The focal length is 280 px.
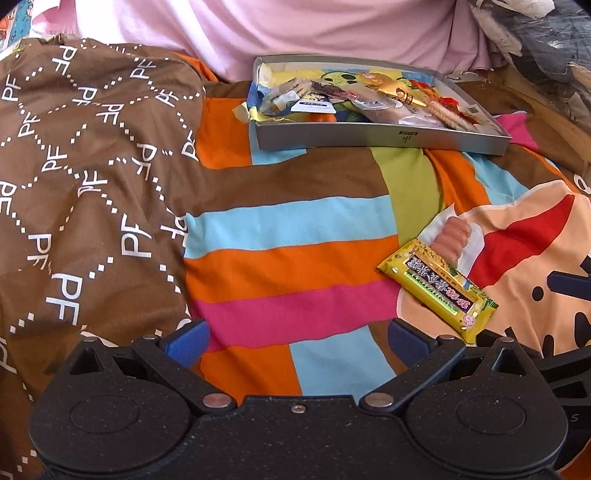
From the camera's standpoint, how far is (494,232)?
26.2 centimetres

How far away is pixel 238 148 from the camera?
299mm

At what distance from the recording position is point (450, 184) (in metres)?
0.285

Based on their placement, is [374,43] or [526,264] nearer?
[526,264]

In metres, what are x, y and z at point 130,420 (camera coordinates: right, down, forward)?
(-0.038, 0.038, 0.045)

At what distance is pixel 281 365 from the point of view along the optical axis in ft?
0.560

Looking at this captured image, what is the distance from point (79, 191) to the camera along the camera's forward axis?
17.0 cm

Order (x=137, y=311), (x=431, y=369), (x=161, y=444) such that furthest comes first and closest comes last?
(x=137, y=311) > (x=431, y=369) > (x=161, y=444)

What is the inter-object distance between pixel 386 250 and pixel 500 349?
0.588ft

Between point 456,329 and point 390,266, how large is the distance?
7.9 cm

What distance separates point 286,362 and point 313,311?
0.146 feet

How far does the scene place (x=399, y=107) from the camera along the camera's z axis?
0.893 ft

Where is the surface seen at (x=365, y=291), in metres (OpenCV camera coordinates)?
(0.055, 0.030, 0.223)

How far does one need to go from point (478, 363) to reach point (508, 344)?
0.015 metres

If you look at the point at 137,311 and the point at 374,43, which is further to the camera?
the point at 374,43

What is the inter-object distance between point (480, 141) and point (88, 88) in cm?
49.0

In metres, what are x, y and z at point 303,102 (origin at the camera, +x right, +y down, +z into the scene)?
(0.006, -0.163, 0.264)

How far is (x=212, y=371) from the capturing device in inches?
6.25

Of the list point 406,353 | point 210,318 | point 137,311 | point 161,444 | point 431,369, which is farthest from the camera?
point 210,318

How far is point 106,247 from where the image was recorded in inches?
6.48

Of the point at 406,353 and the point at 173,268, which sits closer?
the point at 406,353

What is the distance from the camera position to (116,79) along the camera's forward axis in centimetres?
21.7

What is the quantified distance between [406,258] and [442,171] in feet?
0.451
